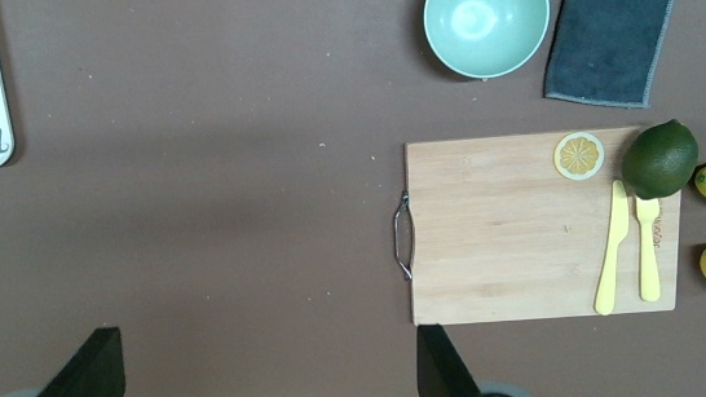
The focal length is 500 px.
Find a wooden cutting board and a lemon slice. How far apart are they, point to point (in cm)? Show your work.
Wooden cutting board: pixel (510, 234), depth ≈ 61.3 cm
Lemon slice: pixel (578, 153), depth ≈ 59.1 cm
Difference in the image plane ≈ 12.4 cm
Depth difference = 61.3 − 59.1 = 2.2 cm
Distance = √(difference in the image plane² + depth difference²) = √(12.4² + 2.2²) = 12.6 cm
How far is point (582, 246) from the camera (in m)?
0.61
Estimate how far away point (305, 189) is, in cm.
62.1
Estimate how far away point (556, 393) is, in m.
0.66
